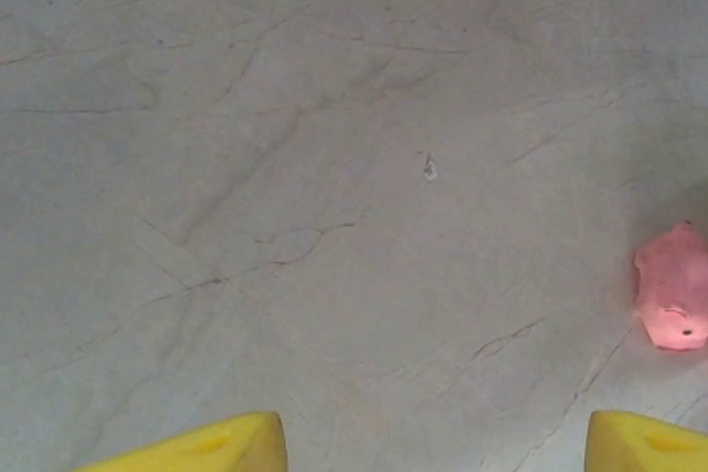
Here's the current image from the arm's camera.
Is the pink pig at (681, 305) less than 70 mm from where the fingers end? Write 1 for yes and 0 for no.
0
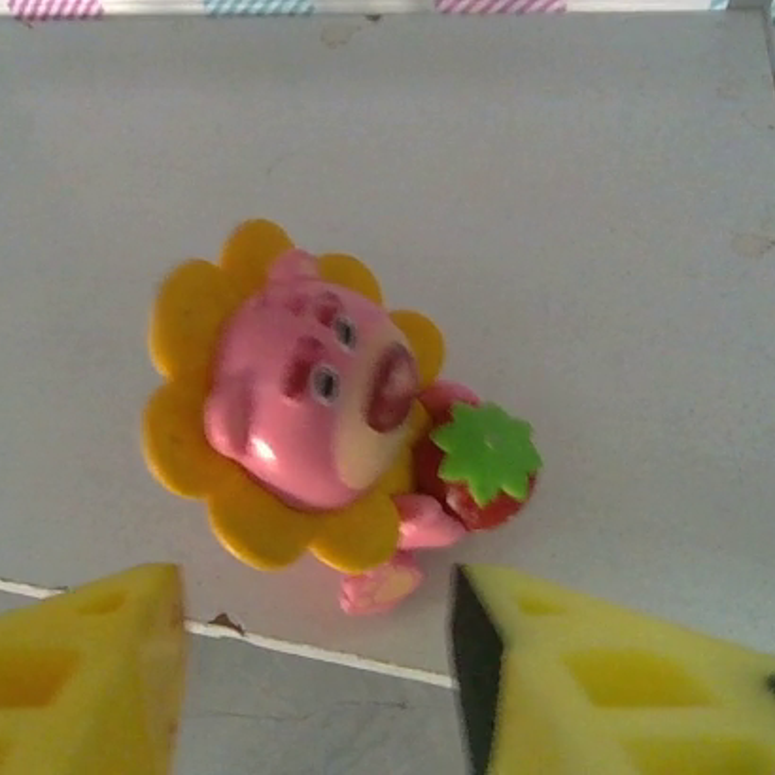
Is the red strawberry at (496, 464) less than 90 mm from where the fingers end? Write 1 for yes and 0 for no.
1
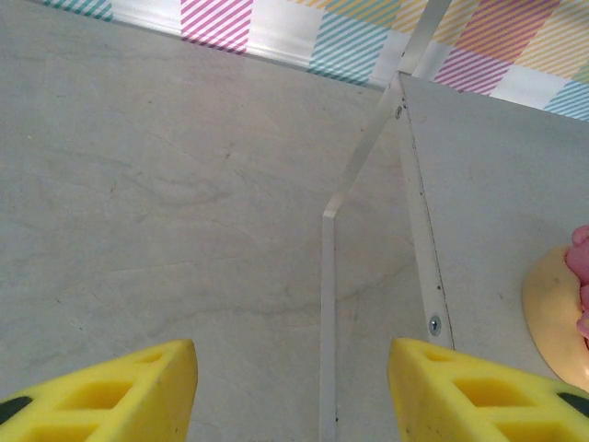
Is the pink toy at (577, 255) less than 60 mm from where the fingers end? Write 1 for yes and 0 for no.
0
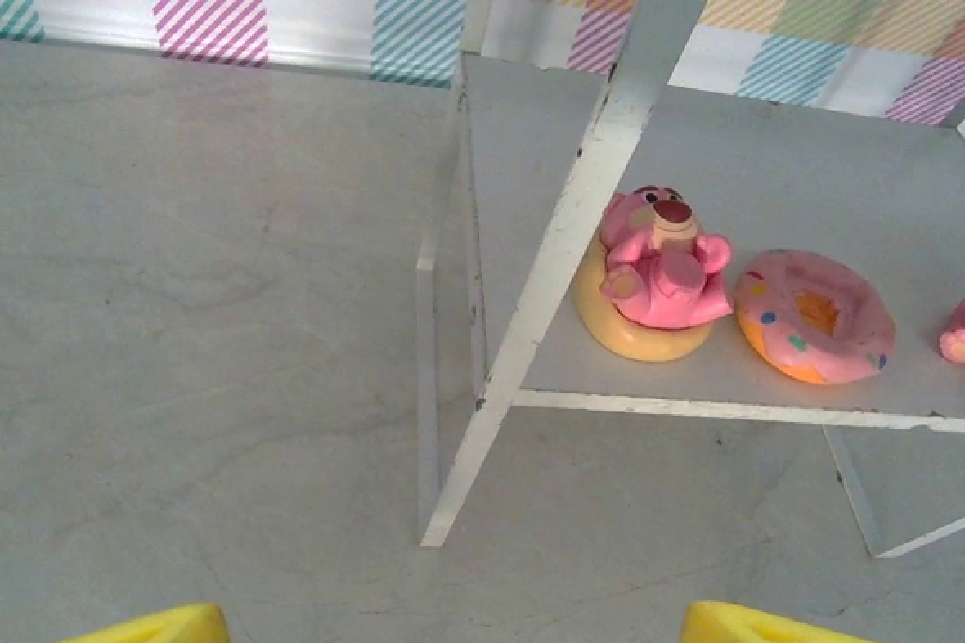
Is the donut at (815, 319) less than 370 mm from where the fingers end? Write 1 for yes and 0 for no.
1
